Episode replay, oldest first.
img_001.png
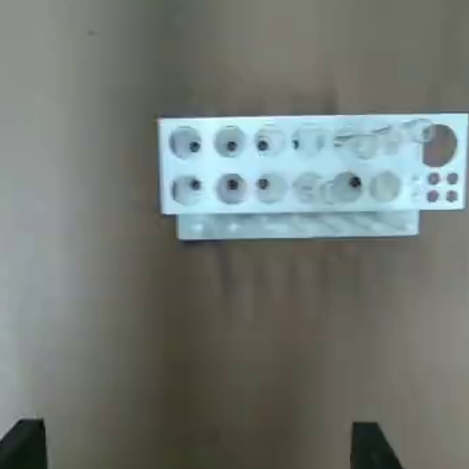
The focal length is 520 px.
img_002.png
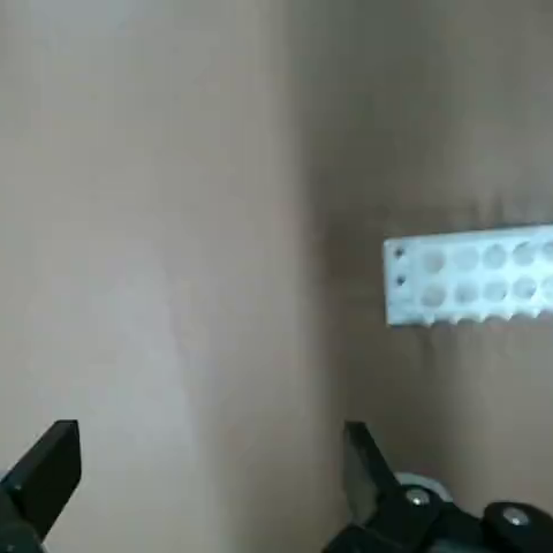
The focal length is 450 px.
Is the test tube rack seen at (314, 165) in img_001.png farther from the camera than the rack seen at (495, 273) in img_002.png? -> No.
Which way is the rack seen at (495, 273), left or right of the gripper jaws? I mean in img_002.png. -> Right.
